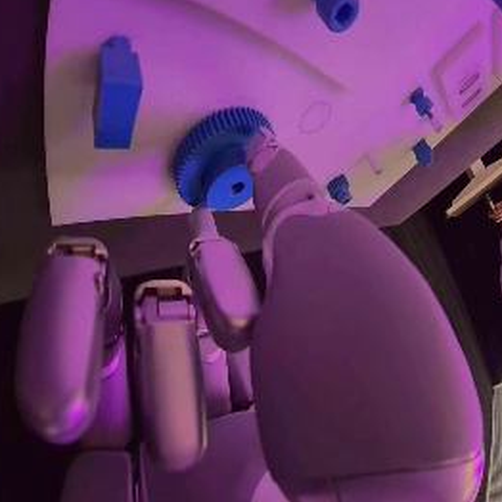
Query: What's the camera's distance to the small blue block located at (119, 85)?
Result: 2.3in
